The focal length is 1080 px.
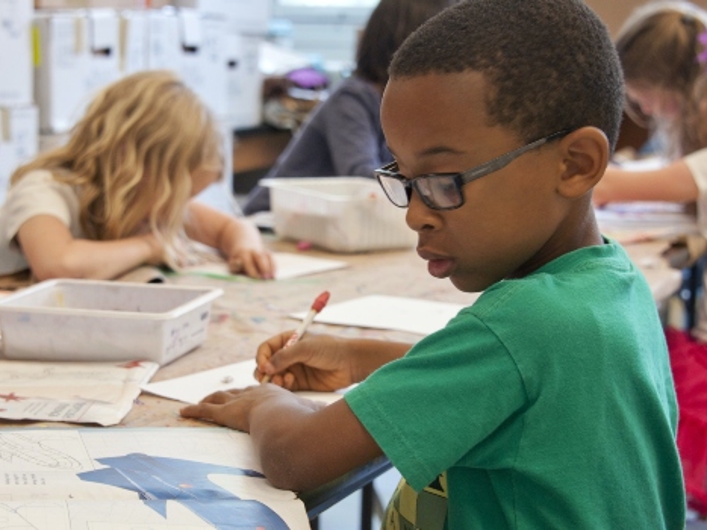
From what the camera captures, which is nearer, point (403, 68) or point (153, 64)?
point (403, 68)

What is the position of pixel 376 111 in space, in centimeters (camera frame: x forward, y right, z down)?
(264, 5, -37)

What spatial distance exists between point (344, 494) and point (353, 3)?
4403mm

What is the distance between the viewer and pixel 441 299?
1591 millimetres

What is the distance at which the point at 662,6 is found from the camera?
243 centimetres

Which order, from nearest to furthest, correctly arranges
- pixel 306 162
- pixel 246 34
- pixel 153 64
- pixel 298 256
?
1. pixel 298 256
2. pixel 306 162
3. pixel 153 64
4. pixel 246 34

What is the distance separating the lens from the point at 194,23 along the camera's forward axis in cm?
368

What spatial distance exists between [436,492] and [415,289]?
0.77 meters

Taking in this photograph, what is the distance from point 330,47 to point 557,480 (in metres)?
4.54

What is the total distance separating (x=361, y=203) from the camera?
196cm

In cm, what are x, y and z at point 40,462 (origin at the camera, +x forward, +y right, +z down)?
(86, -25, 16)

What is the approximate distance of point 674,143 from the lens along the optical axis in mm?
2396

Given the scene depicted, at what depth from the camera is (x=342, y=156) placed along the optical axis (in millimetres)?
2544

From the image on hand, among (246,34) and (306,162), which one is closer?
(306,162)

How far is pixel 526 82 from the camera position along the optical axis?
2.65ft

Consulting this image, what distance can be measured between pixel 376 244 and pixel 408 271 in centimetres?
21

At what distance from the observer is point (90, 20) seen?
3210 mm

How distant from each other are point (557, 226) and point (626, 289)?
7cm

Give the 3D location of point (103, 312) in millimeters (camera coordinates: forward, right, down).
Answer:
(1158, -269, 51)

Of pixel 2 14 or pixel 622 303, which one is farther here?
pixel 2 14

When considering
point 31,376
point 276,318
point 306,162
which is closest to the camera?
point 31,376

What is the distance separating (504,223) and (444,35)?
15 centimetres

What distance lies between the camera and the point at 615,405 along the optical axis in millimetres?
789
